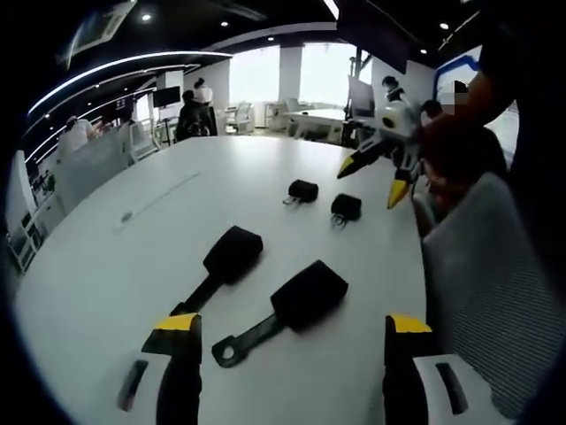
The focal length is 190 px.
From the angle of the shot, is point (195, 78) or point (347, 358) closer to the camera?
point (347, 358)

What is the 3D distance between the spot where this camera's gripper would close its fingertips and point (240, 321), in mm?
100

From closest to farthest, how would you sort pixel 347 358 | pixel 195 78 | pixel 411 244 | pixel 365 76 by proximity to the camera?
1. pixel 347 358
2. pixel 411 244
3. pixel 365 76
4. pixel 195 78

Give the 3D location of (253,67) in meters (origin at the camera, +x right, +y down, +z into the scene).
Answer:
(-0.969, -3.986, 3.406)

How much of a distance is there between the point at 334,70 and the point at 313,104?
3.202ft

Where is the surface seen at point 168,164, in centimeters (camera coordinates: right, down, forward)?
(-47.7, -23.9, 58.4)

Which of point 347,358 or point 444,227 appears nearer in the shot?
point 347,358

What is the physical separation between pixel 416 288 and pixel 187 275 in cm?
31.8

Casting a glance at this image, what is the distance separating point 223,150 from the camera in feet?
2.17

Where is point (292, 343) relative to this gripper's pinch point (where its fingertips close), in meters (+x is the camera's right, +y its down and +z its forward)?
(-0.003, 0.062, 0.049)

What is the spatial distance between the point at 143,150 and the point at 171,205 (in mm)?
2419

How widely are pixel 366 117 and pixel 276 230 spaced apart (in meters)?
0.86

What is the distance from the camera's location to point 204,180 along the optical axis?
0.45 m

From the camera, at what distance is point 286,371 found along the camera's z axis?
5.57 inches

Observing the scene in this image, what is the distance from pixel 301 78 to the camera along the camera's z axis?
3293 millimetres

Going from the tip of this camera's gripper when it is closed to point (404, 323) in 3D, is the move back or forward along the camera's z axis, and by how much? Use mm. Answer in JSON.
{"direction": "back", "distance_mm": 35}

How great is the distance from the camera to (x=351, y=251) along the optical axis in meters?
0.27

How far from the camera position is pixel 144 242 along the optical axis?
265mm

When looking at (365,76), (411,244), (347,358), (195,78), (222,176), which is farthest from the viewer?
(195,78)

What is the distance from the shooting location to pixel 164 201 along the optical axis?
1.218 feet

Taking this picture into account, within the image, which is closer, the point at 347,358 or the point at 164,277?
the point at 347,358

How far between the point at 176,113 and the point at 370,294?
15.422 ft

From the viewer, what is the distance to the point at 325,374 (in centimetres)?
13.8

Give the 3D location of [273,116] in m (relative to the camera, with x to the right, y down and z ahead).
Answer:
(-0.441, -2.671, 4.009)

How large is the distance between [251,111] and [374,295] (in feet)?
15.28

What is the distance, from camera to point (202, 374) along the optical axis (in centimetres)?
12.9

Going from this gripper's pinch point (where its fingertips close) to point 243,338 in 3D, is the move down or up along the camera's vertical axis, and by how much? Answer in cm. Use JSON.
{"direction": "down", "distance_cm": 5.8}
